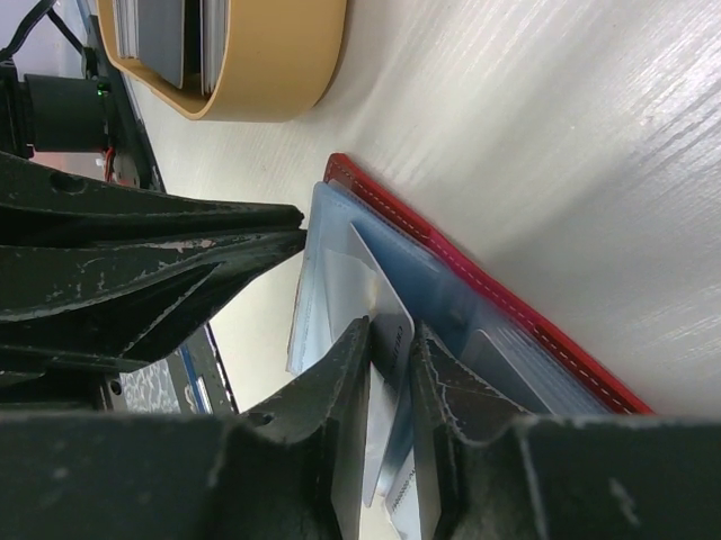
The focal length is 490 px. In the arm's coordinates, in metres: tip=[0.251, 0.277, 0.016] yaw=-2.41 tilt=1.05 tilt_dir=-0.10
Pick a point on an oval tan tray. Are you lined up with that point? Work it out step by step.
Oval tan tray: pixel (285, 33)
Where the gripper would land if it went straight down: (388, 326)
Error right in the picture ≈ -0.030 m
Error up in the picture ≈ 0.088 m
Picture right, in the arm's axes = (cos(yaw), sin(yaw)) = (cos(-2.41), sin(-2.41)) = (-0.744, -0.668)
Picture up, in the arm's axes = (-sin(yaw), cos(yaw)) = (0.668, -0.744)
Move = error right · picture right + error up · picture up = -0.030 · (-0.744, -0.668) + 0.088 · (0.668, -0.744) = (0.081, -0.045) m
Goal = tip + move = (0.251, 0.277) + (0.081, -0.045) = (0.332, 0.232) m
Distance to move = √(0.081² + (-0.045)²) = 0.093 m
Lined up (within 0.02 m)? 0.093 ≥ 0.02, so no
